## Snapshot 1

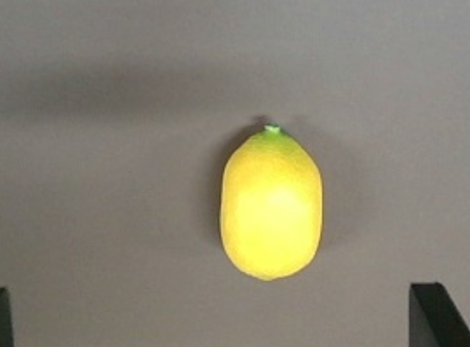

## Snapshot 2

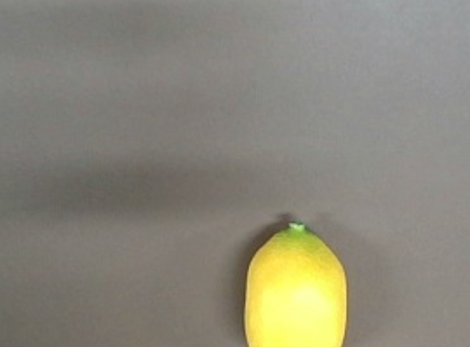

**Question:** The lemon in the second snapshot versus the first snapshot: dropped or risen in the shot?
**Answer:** Dropped

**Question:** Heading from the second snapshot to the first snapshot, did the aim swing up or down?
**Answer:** Down

